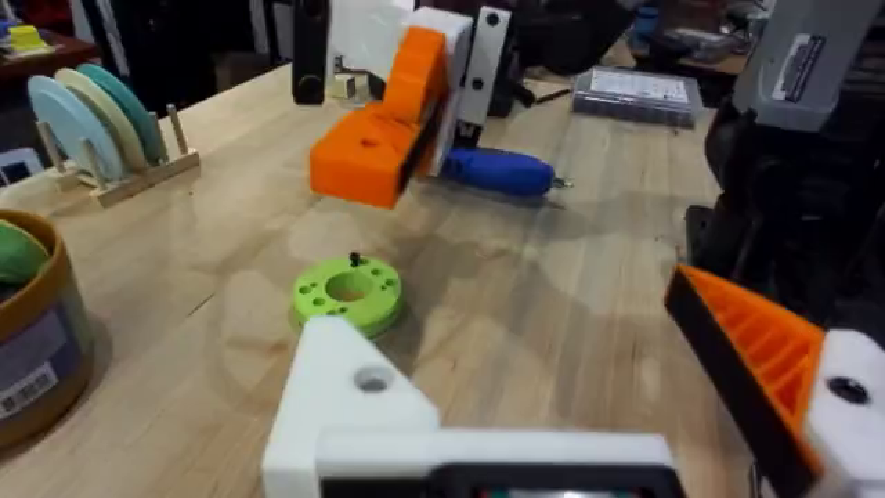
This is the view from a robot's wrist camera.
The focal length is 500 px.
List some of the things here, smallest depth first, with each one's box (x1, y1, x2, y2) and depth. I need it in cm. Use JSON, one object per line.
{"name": "brown round container", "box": [0, 209, 93, 448], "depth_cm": 28.8}
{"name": "green round plastic part", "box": [293, 257, 402, 339], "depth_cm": 41.4}
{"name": "colored plate", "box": [28, 76, 124, 181], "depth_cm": 48.0}
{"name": "colored plate", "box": [55, 68, 147, 170], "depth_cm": 48.8}
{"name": "colored plate", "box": [77, 64, 166, 165], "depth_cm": 51.3}
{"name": "blue screwdriver", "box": [440, 148, 572, 198], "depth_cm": 54.9}
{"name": "clear plastic box", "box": [572, 66, 702, 129], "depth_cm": 81.0}

